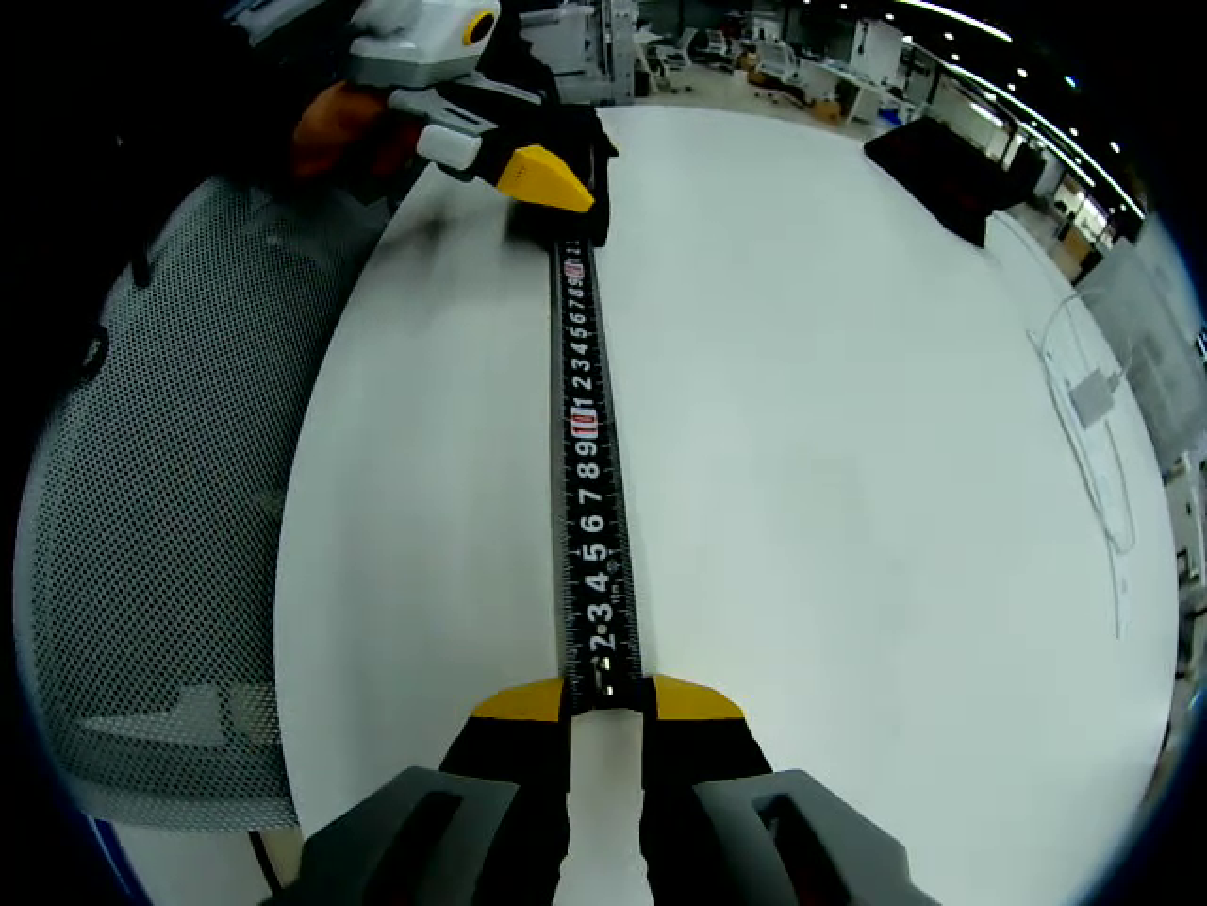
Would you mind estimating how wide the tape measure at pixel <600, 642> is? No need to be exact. 0.02 m
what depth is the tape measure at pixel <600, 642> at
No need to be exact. 0.11 m
